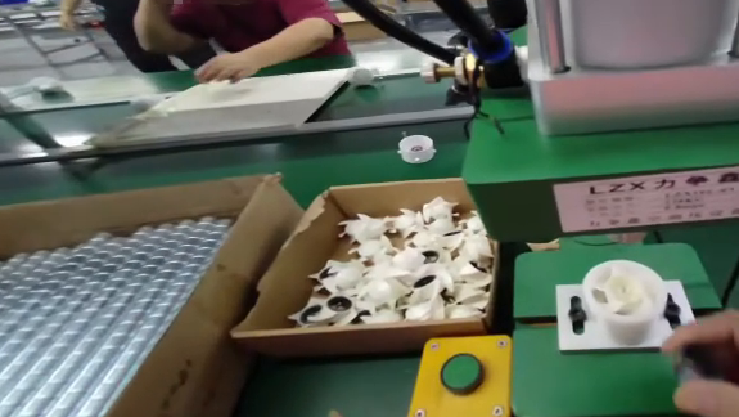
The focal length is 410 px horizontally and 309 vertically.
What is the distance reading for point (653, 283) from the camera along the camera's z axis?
0.26 meters

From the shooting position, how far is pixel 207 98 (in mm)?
1071

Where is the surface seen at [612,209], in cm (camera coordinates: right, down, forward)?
(7.0, 0.4, 11.2)

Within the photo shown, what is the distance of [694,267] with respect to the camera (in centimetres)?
30.7

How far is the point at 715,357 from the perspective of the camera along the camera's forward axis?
0.652ft

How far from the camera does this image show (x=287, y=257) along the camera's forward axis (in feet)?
1.60

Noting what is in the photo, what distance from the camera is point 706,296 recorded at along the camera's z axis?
0.952 feet

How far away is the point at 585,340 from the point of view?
0.30 metres

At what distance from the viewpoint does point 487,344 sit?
34.7 cm

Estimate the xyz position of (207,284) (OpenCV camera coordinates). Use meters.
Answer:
(-0.115, 0.072, 0.423)

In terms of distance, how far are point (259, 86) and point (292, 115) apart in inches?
8.48

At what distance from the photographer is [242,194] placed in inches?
22.79

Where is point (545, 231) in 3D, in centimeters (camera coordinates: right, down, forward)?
(5.3, 1.2, 12.8)
